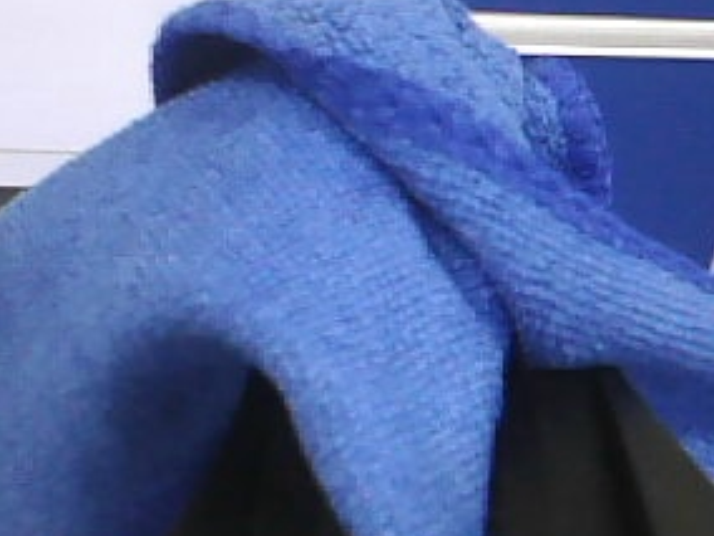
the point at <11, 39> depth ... 144.1 centimeters
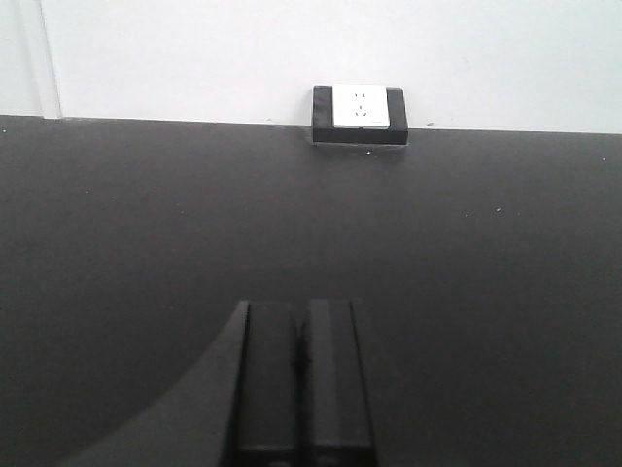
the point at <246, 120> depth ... 81.9 centimeters
